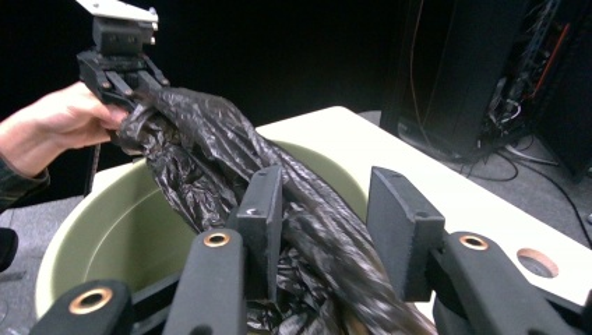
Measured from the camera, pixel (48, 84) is 38 inches away.
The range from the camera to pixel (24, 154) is 13 inches.
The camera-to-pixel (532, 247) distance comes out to 17 inches.
